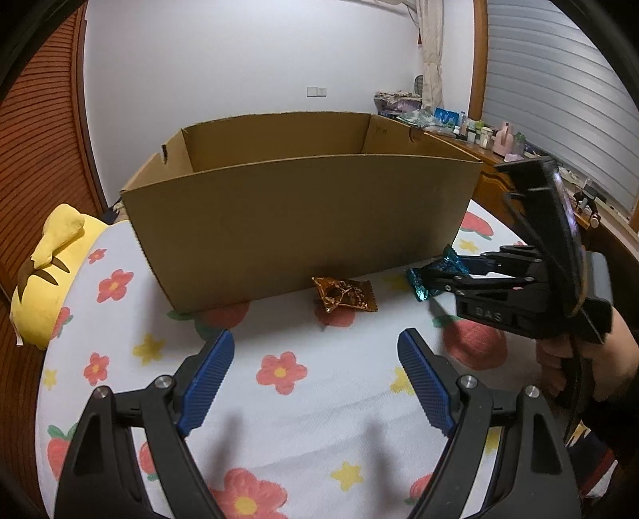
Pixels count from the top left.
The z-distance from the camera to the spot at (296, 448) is 4.8 in.
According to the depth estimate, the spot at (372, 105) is 72.9 in from the camera.
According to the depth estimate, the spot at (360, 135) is 14.4 in from the camera.
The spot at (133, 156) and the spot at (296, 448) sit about 87.7 in from each other.
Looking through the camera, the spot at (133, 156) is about 56.8 in away.
